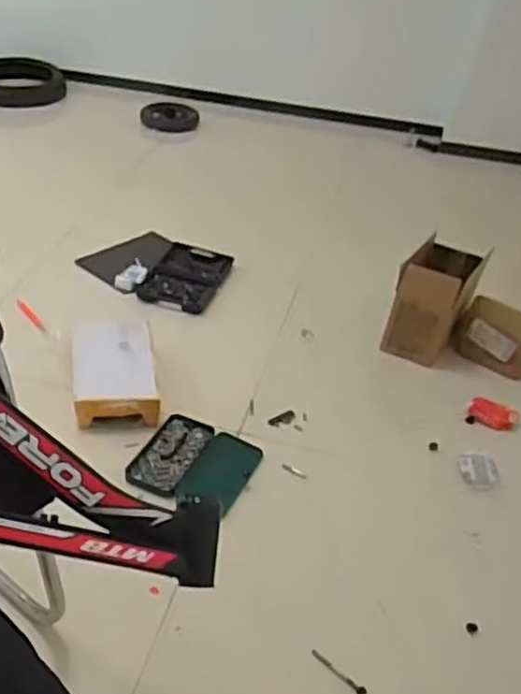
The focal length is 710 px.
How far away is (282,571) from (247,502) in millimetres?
179

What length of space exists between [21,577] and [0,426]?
525mm

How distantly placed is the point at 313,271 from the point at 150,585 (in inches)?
53.22

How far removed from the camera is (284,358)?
1961 mm

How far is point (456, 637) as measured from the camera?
129.1 cm

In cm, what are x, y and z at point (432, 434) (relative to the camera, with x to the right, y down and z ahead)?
(40.0, 21.5, 175.6)

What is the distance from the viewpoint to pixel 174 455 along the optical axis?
1.562 metres

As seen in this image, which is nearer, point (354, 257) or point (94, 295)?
point (94, 295)

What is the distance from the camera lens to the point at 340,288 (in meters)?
2.278

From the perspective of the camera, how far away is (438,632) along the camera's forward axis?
51.05 inches

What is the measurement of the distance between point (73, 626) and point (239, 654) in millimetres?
303

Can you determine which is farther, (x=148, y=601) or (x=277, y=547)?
(x=277, y=547)

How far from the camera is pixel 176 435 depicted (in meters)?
1.611

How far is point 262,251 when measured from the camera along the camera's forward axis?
98.40 inches

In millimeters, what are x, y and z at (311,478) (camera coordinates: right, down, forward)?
(113, 297, 1608)

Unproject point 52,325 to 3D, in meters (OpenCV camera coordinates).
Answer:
(-0.557, -0.057, 1.896)

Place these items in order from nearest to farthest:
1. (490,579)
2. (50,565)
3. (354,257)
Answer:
1. (50,565)
2. (490,579)
3. (354,257)

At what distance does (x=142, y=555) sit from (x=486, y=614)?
777 mm

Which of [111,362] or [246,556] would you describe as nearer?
[246,556]

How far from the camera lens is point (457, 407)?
1838mm

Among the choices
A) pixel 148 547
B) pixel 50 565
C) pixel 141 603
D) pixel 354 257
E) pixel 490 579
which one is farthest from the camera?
pixel 354 257

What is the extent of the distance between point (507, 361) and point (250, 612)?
3.419 feet

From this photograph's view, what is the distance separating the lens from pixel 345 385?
187.4 cm
